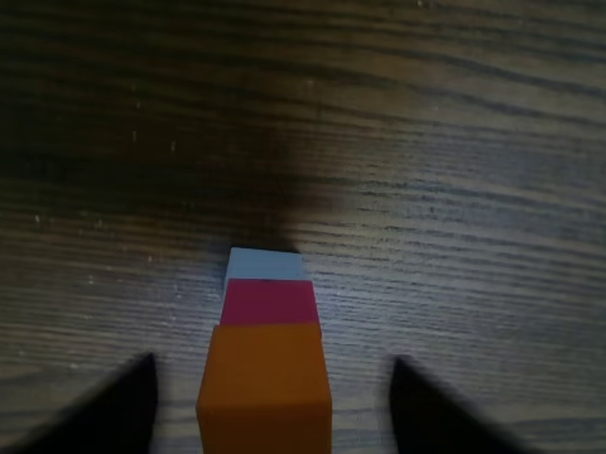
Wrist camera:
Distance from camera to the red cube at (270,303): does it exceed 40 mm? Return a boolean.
true

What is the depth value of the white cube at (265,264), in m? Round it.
0.14

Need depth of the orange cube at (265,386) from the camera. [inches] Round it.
3

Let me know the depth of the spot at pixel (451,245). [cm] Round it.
15

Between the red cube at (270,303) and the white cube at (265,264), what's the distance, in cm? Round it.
3

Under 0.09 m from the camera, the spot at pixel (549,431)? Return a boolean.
false

